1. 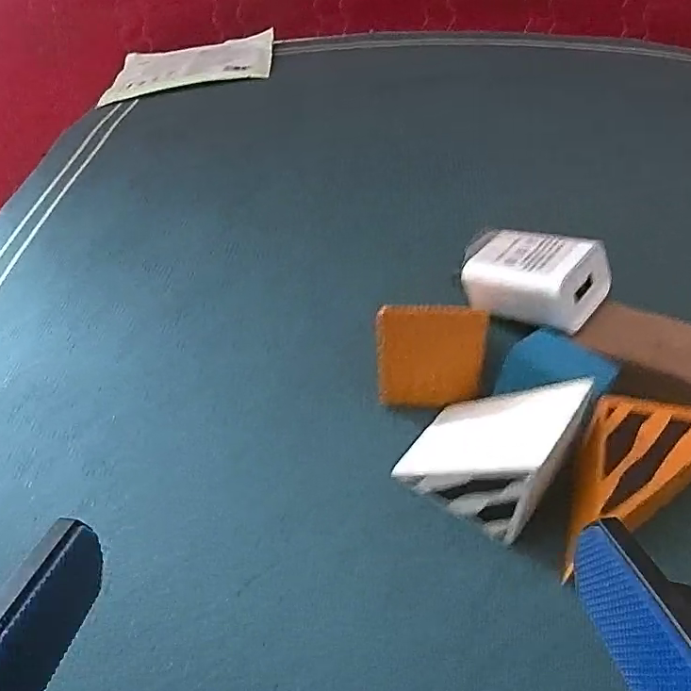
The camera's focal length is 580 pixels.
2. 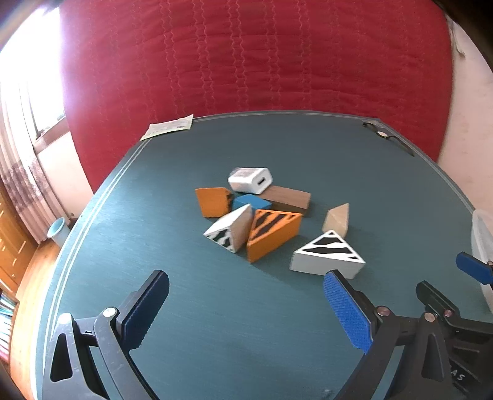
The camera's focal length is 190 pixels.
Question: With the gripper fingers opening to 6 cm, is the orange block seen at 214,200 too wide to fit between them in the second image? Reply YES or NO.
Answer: NO.

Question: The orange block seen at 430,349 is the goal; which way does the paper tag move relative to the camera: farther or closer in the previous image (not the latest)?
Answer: Closer.

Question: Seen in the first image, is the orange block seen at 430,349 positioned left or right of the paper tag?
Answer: Right.

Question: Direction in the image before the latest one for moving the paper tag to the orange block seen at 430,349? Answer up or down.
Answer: Down.

